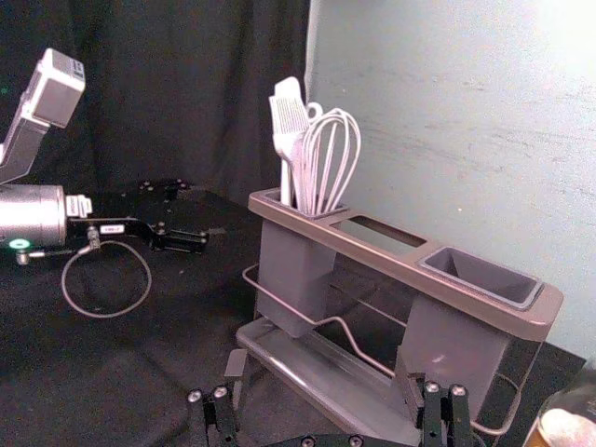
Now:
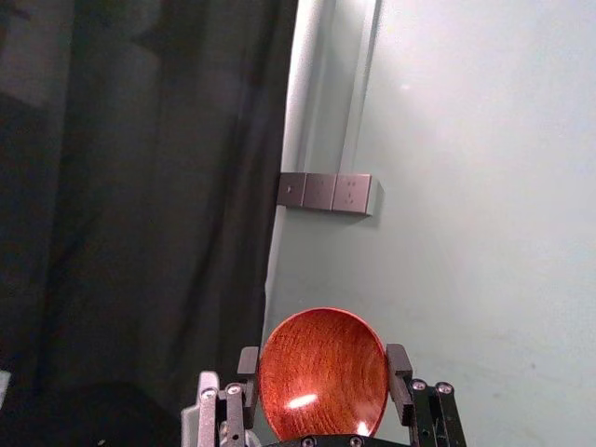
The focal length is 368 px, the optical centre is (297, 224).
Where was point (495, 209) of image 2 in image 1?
out of view
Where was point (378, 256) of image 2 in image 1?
[435, 24]
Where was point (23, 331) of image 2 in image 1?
[70, 123]
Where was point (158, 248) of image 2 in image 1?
[186, 32]
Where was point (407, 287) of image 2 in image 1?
[466, 56]
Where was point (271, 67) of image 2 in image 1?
out of view
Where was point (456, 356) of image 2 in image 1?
[515, 125]
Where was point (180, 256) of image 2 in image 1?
[210, 43]
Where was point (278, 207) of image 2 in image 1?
out of view
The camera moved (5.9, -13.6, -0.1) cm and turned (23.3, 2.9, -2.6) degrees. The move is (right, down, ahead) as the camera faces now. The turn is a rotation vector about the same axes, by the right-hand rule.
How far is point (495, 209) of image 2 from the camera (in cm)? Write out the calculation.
Match in image 1: out of view, so can't triangulate
Depth: about 68.0 cm
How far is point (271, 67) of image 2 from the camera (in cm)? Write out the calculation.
Match in image 1: out of view, so can't triangulate
Depth: about 94.5 cm
